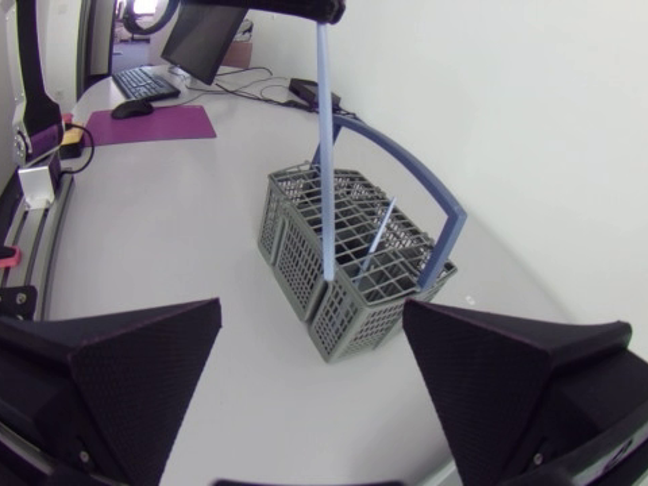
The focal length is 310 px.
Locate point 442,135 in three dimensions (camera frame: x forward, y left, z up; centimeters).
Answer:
(79.8, -34.1, 30.4)

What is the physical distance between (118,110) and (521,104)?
102.4 cm

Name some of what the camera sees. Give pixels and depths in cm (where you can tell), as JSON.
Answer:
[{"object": "thin light-blue utensil", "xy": [326, 149]}, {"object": "basket", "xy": [361, 317], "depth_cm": 26.9}]

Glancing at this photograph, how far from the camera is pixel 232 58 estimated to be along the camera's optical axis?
6.123 feet

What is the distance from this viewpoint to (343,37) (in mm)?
1076

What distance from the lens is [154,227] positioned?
41.3cm

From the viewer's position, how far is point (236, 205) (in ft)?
1.658

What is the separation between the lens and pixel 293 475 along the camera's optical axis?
0.228 m

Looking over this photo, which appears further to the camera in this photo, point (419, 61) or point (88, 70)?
point (88, 70)

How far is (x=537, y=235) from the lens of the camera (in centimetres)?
59.7

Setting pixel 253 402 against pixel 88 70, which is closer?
pixel 253 402

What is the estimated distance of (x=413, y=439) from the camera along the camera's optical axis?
11.10 inches

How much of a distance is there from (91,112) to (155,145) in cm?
33.6

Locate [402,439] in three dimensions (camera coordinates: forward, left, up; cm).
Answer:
(28.0, -8.7, -21.7)

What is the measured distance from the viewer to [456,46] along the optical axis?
673mm

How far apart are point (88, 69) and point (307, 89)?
156.10 inches

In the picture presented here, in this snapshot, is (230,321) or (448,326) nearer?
(448,326)

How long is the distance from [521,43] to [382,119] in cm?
55.5
